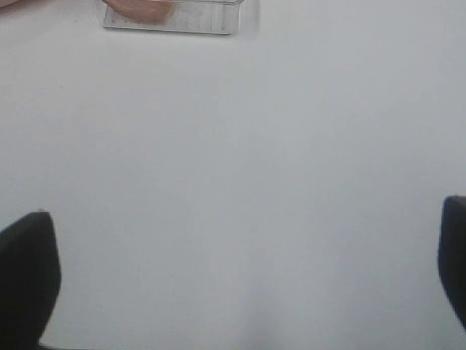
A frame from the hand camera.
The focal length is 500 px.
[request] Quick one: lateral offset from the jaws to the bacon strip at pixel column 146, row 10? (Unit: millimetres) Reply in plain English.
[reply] Relative to the jaws, the side-to-side position of the bacon strip at pixel column 146, row 10 is 75 millimetres left.
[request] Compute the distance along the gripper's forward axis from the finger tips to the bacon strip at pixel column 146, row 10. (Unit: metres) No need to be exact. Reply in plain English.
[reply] The approach-axis offset between the TCP and the bacon strip at pixel column 146, row 10 is 0.34 metres.
